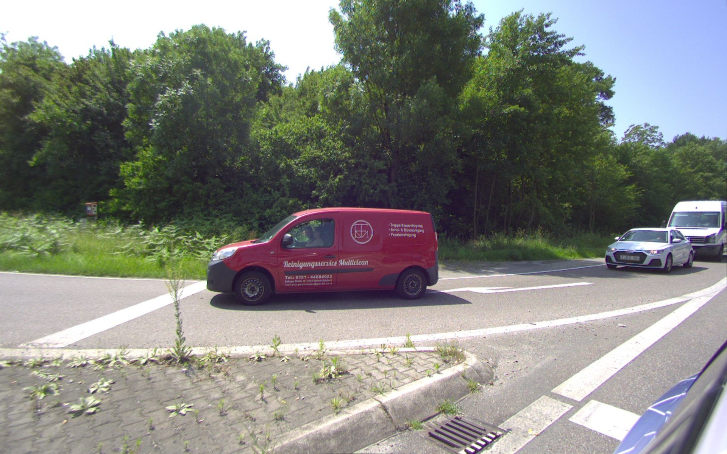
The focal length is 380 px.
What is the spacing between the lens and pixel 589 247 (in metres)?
18.4

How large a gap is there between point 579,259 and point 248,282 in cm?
1450

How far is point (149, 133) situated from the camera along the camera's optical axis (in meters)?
16.6

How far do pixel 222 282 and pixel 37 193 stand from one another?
24274 mm

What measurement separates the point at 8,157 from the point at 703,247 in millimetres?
35955

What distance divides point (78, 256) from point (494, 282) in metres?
11.6

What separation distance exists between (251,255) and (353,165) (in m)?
10.9

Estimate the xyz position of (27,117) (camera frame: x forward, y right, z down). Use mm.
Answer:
(21164, -18625, -5729)

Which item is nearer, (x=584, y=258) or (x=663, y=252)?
(x=663, y=252)

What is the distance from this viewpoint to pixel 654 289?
856 cm

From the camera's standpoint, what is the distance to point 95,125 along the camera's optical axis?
22.4 m

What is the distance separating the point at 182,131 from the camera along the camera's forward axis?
1497 centimetres

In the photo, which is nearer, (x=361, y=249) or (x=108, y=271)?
(x=361, y=249)

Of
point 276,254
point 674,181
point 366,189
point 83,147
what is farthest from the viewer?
point 674,181

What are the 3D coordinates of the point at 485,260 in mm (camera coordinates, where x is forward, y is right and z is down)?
(14853, 5003, 1434)

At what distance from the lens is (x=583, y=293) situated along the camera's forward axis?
8033 mm

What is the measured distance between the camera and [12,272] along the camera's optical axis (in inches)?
379

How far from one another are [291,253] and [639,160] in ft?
179

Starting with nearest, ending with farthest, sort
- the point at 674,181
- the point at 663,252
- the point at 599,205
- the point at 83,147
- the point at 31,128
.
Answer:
the point at 663,252, the point at 31,128, the point at 83,147, the point at 599,205, the point at 674,181

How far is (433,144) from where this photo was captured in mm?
16356

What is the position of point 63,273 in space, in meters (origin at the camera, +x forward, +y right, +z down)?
(9.74, -7.66, 1.27)

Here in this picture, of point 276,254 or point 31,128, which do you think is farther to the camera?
point 31,128

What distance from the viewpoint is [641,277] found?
1050 cm
